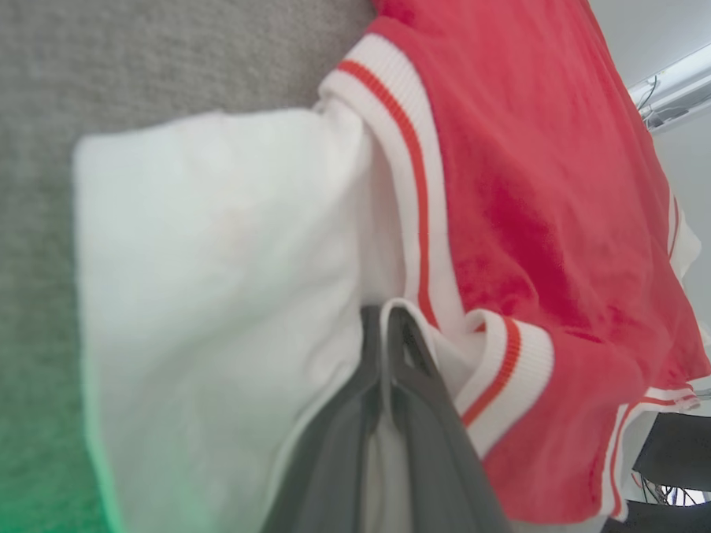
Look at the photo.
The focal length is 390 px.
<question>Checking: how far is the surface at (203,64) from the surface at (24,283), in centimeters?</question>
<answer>around 4.2 centimeters</answer>
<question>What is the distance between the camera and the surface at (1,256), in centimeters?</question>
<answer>around 4.9 centimeters</answer>
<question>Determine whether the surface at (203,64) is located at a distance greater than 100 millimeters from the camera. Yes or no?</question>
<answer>no</answer>
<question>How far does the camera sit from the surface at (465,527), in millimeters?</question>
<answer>around 51 millimeters</answer>
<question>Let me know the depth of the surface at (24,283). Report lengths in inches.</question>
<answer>around 2.0 inches</answer>
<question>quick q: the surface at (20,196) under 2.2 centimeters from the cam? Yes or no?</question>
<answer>no</answer>
